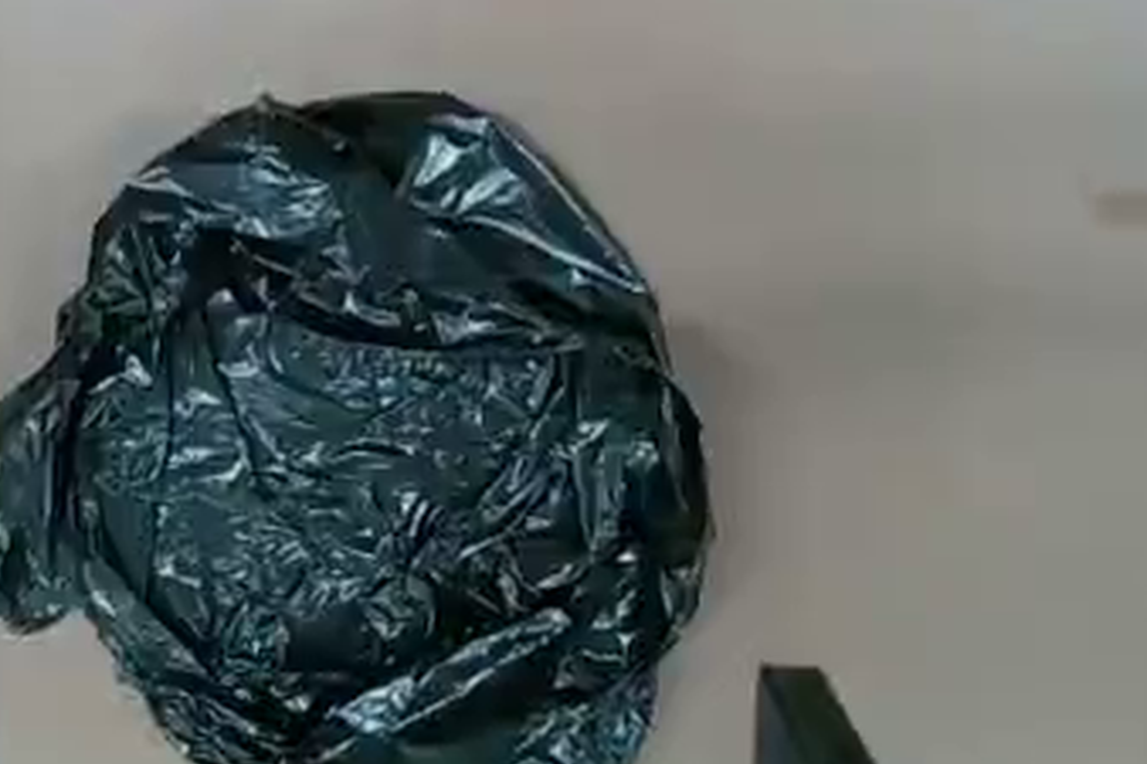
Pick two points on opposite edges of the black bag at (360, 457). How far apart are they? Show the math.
Real size ≈ 33.0 cm
Edges: (70, 302), (678, 627)
Size in pixels = √((678 − 70)² + (627 − 302)²) = 689 px
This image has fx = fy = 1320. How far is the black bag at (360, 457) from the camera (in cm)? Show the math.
Depth = focal length × real size / size in pixels = 1320 × 33.0 / 689 = 63.2 cm
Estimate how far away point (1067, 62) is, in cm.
62.4
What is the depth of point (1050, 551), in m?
0.678
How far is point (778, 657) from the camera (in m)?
0.693
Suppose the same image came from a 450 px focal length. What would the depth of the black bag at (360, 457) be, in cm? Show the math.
Depth = focal length × real size / size in pixels = 450 × 33.0 / 689 = 21.6 cm
